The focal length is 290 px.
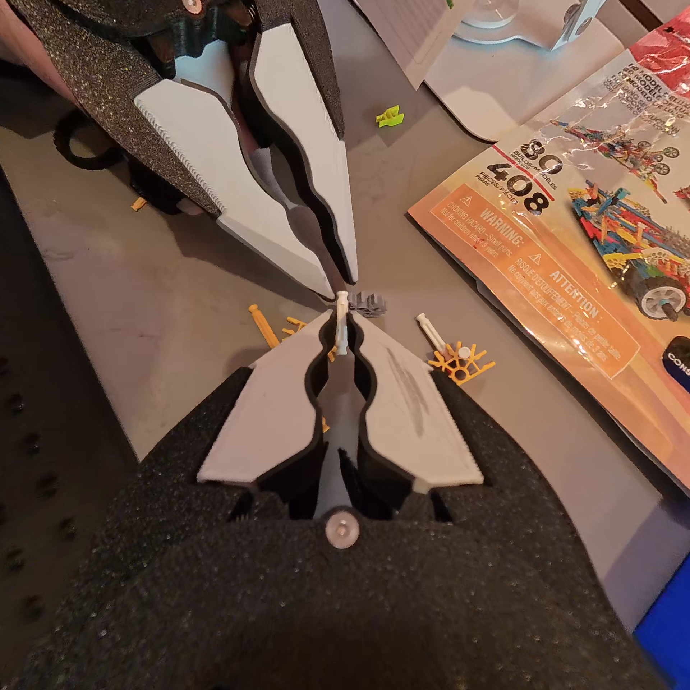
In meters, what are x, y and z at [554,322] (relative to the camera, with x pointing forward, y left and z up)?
(0.173, -0.125, 0.013)

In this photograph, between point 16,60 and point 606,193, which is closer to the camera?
point 16,60

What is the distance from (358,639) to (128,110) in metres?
0.147

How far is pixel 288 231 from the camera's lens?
0.127 m

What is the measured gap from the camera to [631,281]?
187 mm

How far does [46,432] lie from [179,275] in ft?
0.341

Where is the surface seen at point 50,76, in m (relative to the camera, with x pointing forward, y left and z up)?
(0.110, 0.112, 0.102)

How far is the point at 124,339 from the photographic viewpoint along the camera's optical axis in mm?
171

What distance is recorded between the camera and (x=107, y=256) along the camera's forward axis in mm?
180

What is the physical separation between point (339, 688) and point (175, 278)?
0.197 metres

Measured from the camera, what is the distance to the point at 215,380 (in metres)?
0.169

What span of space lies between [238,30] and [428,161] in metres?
0.146

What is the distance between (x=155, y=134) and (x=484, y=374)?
0.193 meters

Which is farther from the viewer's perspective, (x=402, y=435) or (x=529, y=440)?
(x=529, y=440)

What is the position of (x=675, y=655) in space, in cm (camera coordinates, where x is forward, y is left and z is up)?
(13.5, -15.4, -14.5)

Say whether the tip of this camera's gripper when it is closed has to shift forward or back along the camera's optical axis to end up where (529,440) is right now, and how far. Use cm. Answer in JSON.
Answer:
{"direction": "forward", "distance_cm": 2.0}

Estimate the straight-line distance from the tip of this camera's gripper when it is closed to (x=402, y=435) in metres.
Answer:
0.088

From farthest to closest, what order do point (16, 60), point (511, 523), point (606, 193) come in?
point (606, 193)
point (16, 60)
point (511, 523)

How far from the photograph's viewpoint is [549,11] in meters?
0.239

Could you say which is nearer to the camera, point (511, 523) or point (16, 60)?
point (511, 523)

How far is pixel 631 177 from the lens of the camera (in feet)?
0.688

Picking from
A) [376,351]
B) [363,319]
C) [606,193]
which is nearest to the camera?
[376,351]

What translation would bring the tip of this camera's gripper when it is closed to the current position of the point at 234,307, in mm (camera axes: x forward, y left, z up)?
(27, 69, 8)

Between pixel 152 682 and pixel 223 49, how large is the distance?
0.591ft

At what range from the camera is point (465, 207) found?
0.192m

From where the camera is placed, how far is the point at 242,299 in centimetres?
18.1

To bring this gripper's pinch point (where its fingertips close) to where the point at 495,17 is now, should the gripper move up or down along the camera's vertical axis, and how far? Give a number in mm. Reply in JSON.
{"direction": "up", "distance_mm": 238}
